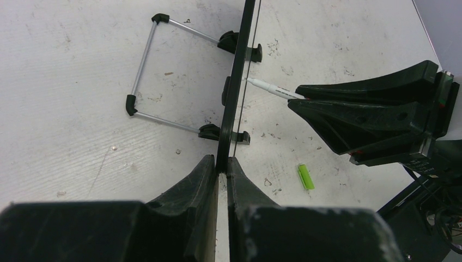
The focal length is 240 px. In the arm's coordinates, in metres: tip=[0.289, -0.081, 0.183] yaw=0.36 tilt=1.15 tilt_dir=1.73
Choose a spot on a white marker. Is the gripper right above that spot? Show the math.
White marker: pixel (276, 90)
Where the gripper would land: (172, 174)
Offset right in the picture ~ 0.095 m
Offset up in the picture ~ 0.093 m
Picture right, in the arm's axes = (cos(yaw), sin(yaw)) = (cos(0.36), sin(0.36)) = (0.936, 0.352)
Picture up, in the arm's axes = (-sin(yaw), cos(yaw)) = (-0.352, 0.936)
Move = offset right * picture right + offset up * picture up = 0.095 * (0.936, 0.352) + 0.093 * (-0.352, 0.936) = (0.056, 0.120) m
Target = tip + move = (0.289, -0.081) + (0.056, 0.120) = (0.345, 0.039) m
Length of the move = sqrt(0.056**2 + 0.120**2) = 0.132 m
Lined up (within 0.02 m)? 0.132 >= 0.02, so no
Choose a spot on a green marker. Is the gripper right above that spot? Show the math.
Green marker: pixel (307, 182)
Where the gripper would land: (172, 174)
Offset right in the picture ~ 0.212 m
Offset up in the picture ~ -0.008 m
Picture right, in the arm's axes = (cos(yaw), sin(yaw)) = (cos(0.36), sin(0.36)) = (0.936, 0.352)
Picture up, in the arm's axes = (-sin(yaw), cos(yaw)) = (-0.352, 0.936)
Move = offset right * picture right + offset up * picture up = 0.212 * (0.936, 0.352) + (-0.008) * (-0.352, 0.936) = (0.201, 0.067) m
Target = tip + move = (0.289, -0.081) + (0.201, 0.067) = (0.490, -0.014) m
Length of the move = sqrt(0.201**2 + 0.067**2) = 0.212 m
Lined up (within 0.02 m)? 0.212 >= 0.02, so no
